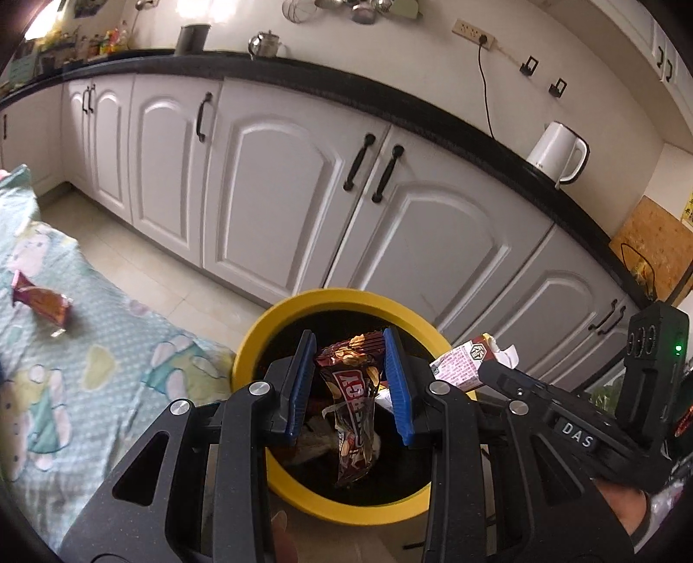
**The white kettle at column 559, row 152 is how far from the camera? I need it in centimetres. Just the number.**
60.4

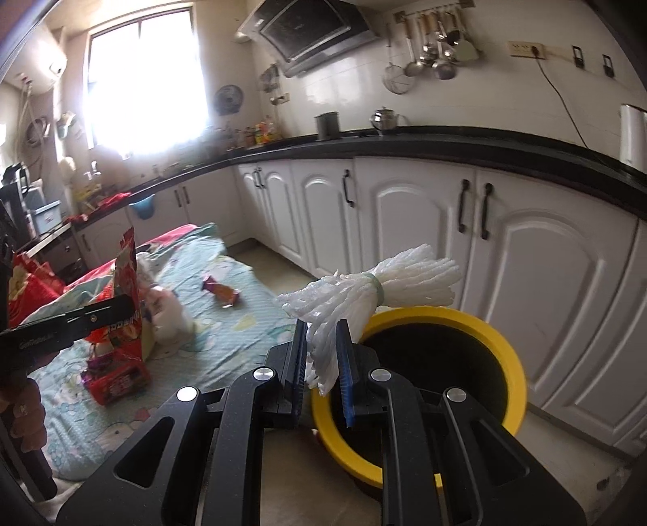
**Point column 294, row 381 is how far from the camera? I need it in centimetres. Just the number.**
7.8

